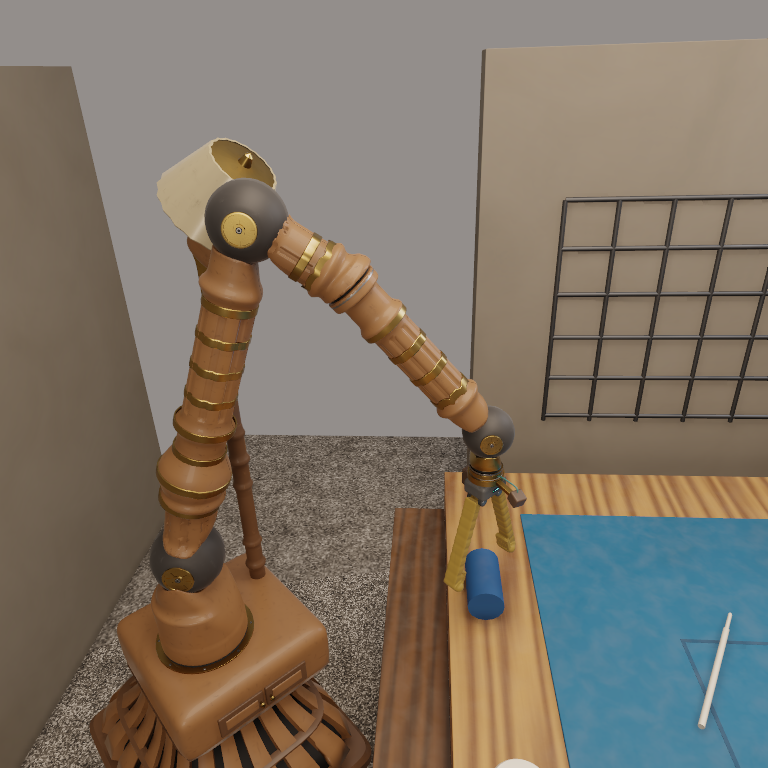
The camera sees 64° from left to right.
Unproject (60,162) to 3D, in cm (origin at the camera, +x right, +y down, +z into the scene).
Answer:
(-105.4, -72.2, 200.4)

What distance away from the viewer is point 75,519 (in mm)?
2099

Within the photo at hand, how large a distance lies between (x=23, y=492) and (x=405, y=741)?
4.361ft

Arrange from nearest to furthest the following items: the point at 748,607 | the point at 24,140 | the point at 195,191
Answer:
the point at 195,191 → the point at 748,607 → the point at 24,140

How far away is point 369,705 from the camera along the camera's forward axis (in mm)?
1966

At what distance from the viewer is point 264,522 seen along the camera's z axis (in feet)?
9.132

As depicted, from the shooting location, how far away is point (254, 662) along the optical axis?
4.235 ft

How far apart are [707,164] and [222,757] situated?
1.950 m

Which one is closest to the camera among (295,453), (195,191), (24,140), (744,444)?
(195,191)

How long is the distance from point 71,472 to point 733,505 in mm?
2047

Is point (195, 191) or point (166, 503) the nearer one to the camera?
point (195, 191)

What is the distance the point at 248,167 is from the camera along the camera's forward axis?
3.386 ft

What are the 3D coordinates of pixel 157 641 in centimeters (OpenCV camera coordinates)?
(-49.3, 56.0, 133.8)

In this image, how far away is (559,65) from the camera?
165.5 cm

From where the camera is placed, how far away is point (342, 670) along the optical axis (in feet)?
6.836

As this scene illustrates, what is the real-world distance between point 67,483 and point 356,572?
1127 mm

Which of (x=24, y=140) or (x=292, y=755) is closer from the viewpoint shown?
(x=292, y=755)

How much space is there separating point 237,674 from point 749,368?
1794 mm

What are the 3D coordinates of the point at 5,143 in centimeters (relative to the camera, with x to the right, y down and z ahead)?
(-107.4, -68.3, 174.5)

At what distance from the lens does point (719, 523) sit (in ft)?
5.261

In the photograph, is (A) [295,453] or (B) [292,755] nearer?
(B) [292,755]

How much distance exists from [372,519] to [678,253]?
65.28 inches

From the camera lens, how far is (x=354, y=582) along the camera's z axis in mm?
2440
